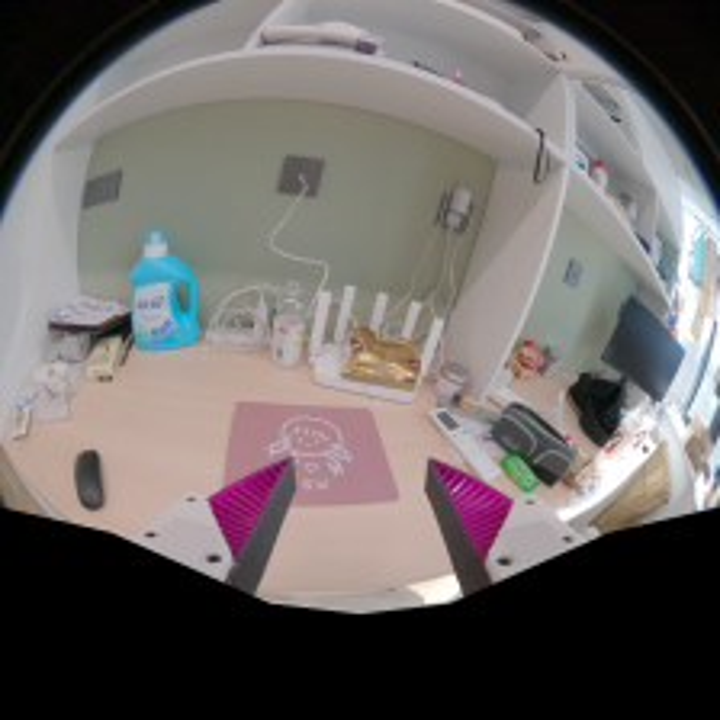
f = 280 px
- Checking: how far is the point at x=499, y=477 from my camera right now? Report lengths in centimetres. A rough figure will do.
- The point at x=499, y=477 appears at a camera distance of 46 cm.
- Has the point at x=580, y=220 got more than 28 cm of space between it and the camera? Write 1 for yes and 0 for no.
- 1
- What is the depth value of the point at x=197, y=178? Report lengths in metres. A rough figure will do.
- Relative to the camera, the point at x=197, y=178 sits at a depth of 0.46 m.
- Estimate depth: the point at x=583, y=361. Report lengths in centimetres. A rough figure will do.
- The point at x=583, y=361 is at a depth of 102 cm.
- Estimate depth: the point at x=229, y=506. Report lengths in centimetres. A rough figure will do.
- From the lens, the point at x=229, y=506 is about 10 cm away.
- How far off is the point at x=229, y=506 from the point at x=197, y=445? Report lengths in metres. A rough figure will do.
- Measured in 3D, the distance from the point at x=197, y=445 to the point at x=229, y=506 is 0.35 m.
